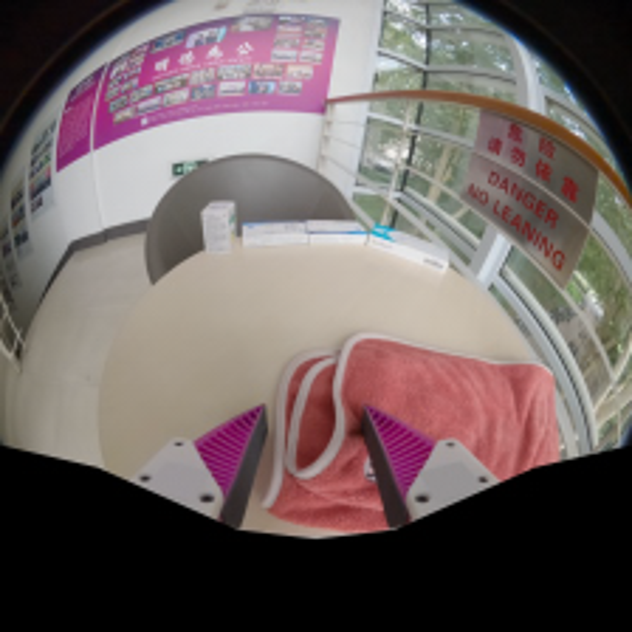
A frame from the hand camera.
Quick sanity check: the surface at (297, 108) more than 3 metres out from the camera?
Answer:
no
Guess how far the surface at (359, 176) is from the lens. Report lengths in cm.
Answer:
120.6 centimetres
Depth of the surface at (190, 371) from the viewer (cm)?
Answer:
21.6 centimetres
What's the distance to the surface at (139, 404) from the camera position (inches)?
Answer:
7.0 inches
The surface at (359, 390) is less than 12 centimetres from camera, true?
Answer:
no
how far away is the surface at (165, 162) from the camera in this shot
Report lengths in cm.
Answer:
150.1 centimetres
